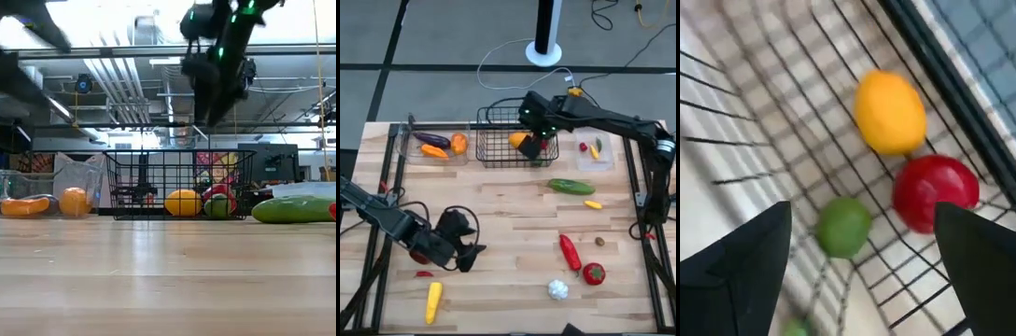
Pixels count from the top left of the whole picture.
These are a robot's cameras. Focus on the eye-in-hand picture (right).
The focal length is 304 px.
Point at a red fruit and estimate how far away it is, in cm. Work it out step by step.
Location: (935, 191)
Opposite edges: (896, 210), (967, 168)
Apparent span = sqrt((967 - 896)^2 + (210 - 168)^2) = 82 px
Actual span ≈ 6.6 cm
Distance = focal length * actual span / apparent span = 304 * 6.6 / 82 = 24.5 cm
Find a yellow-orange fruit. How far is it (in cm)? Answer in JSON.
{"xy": [890, 111], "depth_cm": 24.1}
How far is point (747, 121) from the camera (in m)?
0.286
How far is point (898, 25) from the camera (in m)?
0.299
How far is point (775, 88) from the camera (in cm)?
29.0
